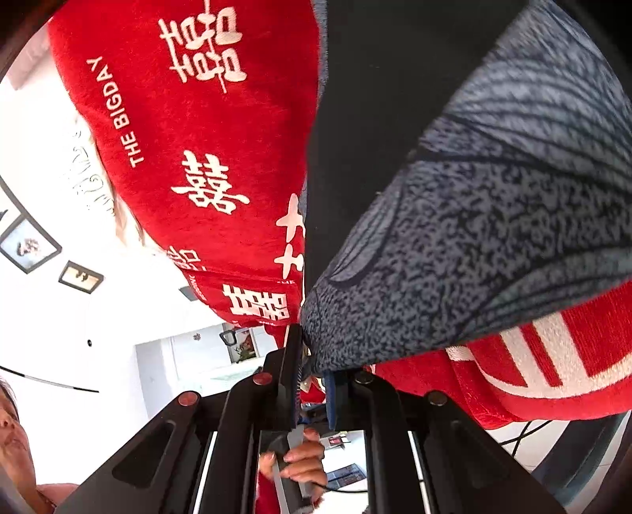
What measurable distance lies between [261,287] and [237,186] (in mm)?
598

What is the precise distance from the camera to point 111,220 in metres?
0.54

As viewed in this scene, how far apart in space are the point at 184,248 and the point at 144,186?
303 mm

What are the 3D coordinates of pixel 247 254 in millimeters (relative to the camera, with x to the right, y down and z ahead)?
(-219, -53, 801)

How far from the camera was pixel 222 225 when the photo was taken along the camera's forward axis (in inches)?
25.85

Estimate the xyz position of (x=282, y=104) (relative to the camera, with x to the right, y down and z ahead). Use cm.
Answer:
(-5.2, -29.3, 35.3)

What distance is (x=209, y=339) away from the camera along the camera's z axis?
10.383 ft

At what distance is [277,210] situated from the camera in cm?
61.1

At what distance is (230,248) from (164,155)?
15.36 inches

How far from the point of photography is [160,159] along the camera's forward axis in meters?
0.44

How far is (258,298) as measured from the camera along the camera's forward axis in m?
1.20

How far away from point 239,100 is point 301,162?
7.60 inches

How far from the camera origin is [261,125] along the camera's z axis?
1.271ft

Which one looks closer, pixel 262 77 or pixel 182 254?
pixel 262 77

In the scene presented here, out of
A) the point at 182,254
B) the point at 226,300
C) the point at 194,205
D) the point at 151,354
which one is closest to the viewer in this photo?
the point at 194,205

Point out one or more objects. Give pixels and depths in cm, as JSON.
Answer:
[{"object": "red blanket", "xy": [189, 159], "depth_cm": 44.8}]

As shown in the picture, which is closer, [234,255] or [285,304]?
[234,255]

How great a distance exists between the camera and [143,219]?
61.1 cm
